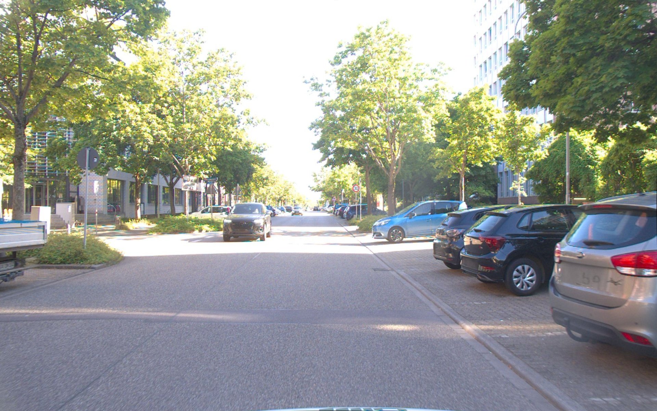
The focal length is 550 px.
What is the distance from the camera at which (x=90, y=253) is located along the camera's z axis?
14584mm

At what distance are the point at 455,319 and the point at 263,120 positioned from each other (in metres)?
33.1

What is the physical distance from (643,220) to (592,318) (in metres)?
0.97

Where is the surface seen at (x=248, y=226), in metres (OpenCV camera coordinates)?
(-3.80, 1.04, 24.62)

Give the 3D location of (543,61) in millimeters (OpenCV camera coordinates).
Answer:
(3993, -2544, 10518)

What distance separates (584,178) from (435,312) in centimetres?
2996

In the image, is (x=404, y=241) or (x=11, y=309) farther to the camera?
(x=404, y=241)

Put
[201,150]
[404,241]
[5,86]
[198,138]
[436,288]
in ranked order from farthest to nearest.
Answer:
[201,150] → [198,138] → [404,241] → [5,86] → [436,288]

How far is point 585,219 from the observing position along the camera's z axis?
569 cm

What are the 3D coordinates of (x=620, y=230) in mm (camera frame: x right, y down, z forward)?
(3127, 294, 6027)

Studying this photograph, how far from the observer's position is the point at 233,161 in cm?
4647

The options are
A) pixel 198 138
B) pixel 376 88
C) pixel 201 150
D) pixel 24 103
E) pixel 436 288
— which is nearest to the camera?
pixel 436 288

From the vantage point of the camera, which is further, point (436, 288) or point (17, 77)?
point (17, 77)

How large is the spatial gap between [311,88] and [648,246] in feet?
98.5

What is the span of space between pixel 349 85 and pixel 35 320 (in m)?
29.0

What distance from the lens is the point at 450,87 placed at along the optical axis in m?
33.3

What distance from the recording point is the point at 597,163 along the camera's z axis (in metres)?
34.3

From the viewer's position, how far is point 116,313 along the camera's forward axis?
8.14 metres

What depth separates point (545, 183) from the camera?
4204cm

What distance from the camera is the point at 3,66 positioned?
17825 millimetres

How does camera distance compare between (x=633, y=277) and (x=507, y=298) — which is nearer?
(x=633, y=277)

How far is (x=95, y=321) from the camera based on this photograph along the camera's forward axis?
25.0 ft

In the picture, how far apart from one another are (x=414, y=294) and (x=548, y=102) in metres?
4.73
